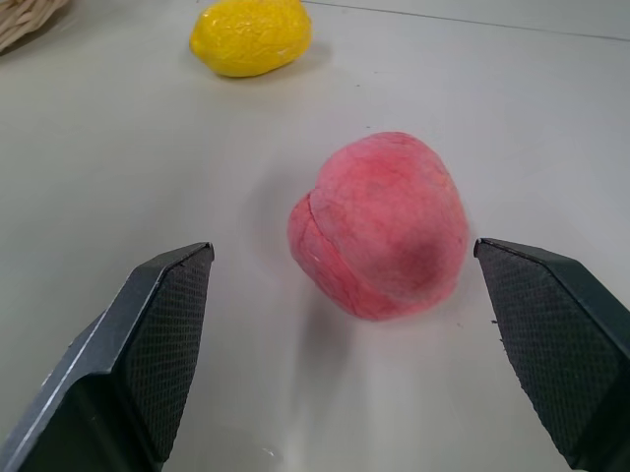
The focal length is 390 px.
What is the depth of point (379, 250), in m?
0.12
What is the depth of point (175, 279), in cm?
7.6
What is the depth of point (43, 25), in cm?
29.7
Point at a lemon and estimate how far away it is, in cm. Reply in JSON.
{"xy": [252, 36], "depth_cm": 22.8}
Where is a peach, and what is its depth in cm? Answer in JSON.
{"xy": [379, 226], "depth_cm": 12.5}
